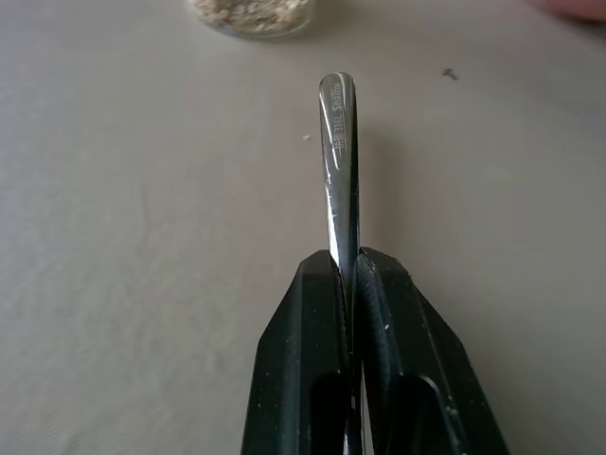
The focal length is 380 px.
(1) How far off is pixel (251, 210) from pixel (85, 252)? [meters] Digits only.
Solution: 0.049
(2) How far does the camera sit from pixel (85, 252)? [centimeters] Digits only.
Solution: 10.4
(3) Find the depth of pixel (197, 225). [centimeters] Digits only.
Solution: 11.3
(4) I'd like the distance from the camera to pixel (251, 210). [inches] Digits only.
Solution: 4.6
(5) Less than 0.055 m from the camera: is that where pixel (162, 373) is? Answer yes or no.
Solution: no
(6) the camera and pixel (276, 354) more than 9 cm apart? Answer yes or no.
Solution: no
